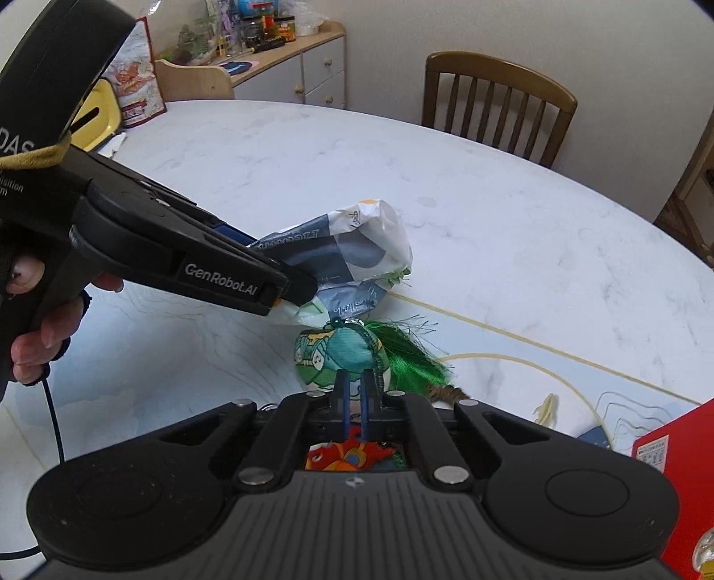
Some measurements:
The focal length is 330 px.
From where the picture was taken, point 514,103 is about 745 millimeters away.
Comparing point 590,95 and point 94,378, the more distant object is point 590,95.
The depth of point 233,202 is 326 millimeters.
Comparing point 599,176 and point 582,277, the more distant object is point 599,176.
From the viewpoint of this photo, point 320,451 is 186 millimeters away.
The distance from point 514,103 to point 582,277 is 757 millimeters.
